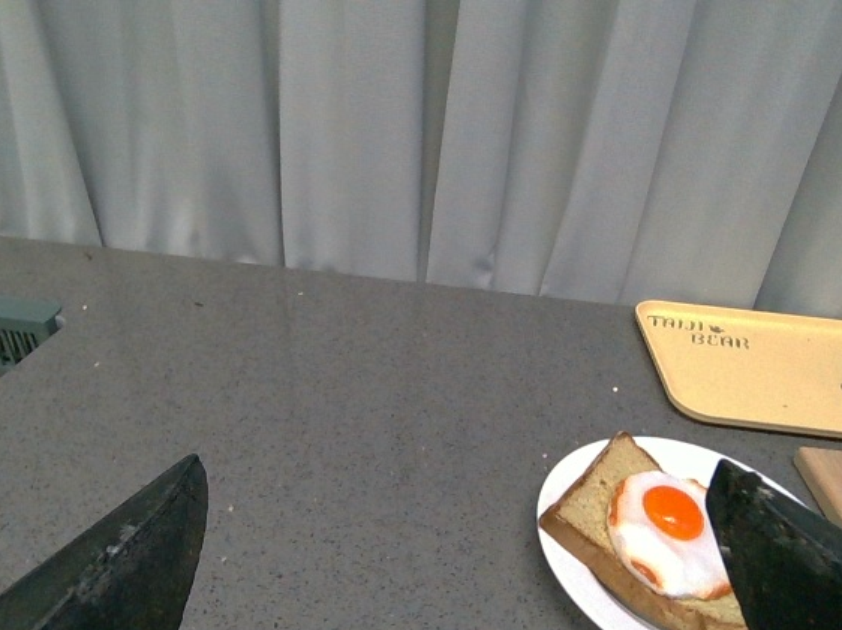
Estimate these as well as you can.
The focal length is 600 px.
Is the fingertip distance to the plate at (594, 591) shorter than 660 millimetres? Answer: Yes.
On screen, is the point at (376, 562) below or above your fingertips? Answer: Below.
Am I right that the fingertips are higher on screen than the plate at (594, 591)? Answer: Yes.
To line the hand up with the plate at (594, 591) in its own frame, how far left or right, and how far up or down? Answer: Right: 111 millimetres; down: 237 millimetres.
